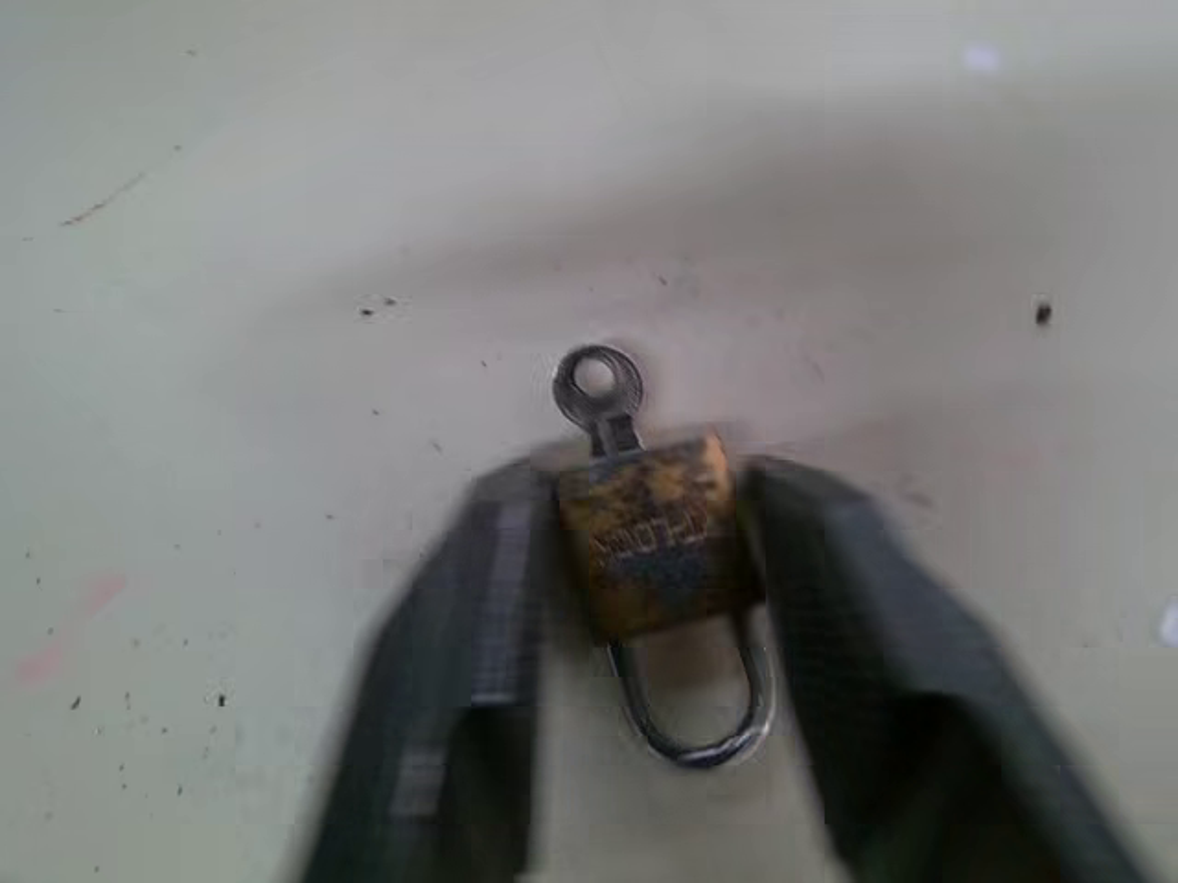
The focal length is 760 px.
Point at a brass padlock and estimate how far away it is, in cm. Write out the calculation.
Position in the image: (648, 516)
Opposite edges: (604, 347), (718, 764)
Apparent size = sqrt((718 - 604)**2 + (764 - 347)**2) = 432 px
True size ~ 5.4 cm
Depth = focal length * true size / apparent size = 760 * 5.4 / 432 = 9.5 cm
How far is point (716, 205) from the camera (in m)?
0.106
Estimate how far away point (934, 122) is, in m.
0.107
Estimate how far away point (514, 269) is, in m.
0.105
